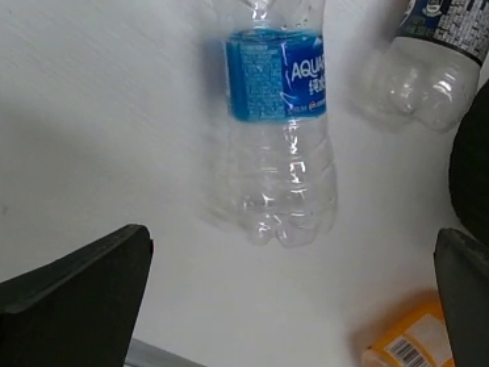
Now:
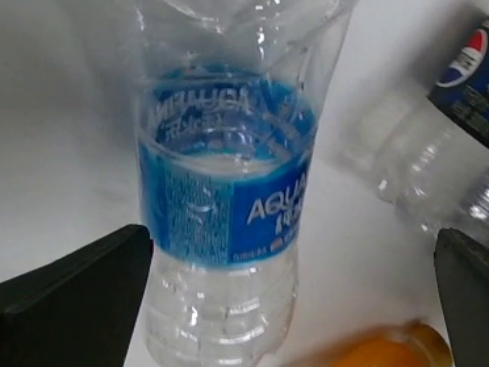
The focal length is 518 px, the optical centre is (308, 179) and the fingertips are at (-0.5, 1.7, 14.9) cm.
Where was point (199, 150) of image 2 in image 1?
[258, 33]
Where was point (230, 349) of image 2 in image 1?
[296, 203]
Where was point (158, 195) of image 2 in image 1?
[240, 74]
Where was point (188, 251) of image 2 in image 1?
[260, 112]
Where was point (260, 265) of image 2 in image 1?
[305, 122]
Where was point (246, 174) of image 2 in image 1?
[286, 41]
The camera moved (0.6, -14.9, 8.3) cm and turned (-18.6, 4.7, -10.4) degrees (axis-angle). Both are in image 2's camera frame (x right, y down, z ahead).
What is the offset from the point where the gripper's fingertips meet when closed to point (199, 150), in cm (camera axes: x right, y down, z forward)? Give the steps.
Same point in image 1: (258, 33)
Lens distortion: small
With the camera's turn undone = (258, 33) rotated by (18.6, -4.7, 10.4) degrees = (252, -190)
Shift in y = -190 - 150 = -340 px
Pixels from centre = -190 - 179 = -369 px
Depth = (focal length × move down - pixels from centre × move ahead) / shift = (518 × (-14.9) - (-369) × 8.3) / (-340) = (-7718.2 - (-3062.7)) / (-340) = -4655.5 / (-340) = 13.7 cm
Right of the camera = (x - centre x) × depth / focal length = (199 - 308) × 13.7 / 518 = -2.9 cm
Down from the camera = (y - centre y) × depth / focal length = (150 - 179) × 13.7 / 518 = -0.8 cm
Offset = (right, down, depth) - fingertips = (-2.9, -0.8, 13.7) - (-0.5, 1.7, 14.9) = (-2.4, -2.5, -1.2) cm
Would the fingertips close on that exact spot? no
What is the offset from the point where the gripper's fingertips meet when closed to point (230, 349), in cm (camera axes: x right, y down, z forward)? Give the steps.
Same point in image 1: (296, 203)
Lens distortion: small
With the camera's turn undone = (296, 203) rotated by (18.6, -4.7, 10.4) degrees = (263, 25)
Shift in y = 25 - 349 = -324 px
Pixels from centre = 25 - 179 = -154 px
Depth = (focal length × move down - pixels from centre × move ahead) / shift = (518 × (-14.9) - (-154) × 8.3) / (-324) = (-7718.2 - (-1278.2)) / (-324) = -6440 / (-324) = 19.9 cm
Right of the camera = (x - centre x) × depth / focal length = (230 - 308) × 19.9 / 518 = -3.0 cm
Down from the camera = (y - centre y) × depth / focal length = (349 - 179) × 19.9 / 518 = 6.5 cm
Offset = (right, down, depth) - fingertips = (-3.0, 6.5, 19.9) - (-0.5, 1.7, 14.9) = (-2.5, 4.8, 5.0) cm
Would the fingertips close on that exact spot? no
